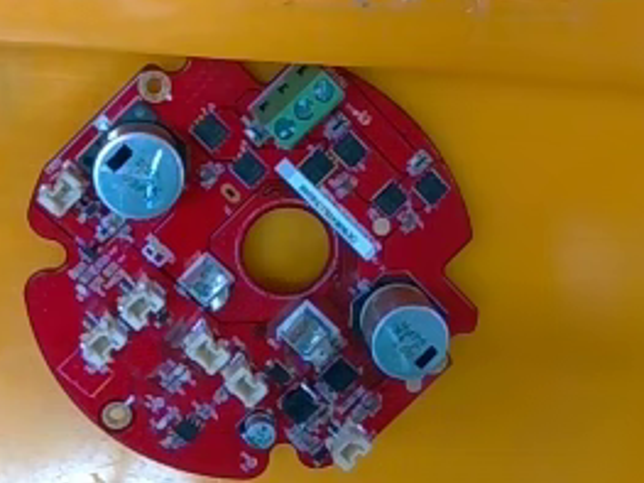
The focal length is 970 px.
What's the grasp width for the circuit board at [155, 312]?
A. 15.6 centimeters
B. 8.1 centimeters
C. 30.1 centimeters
B

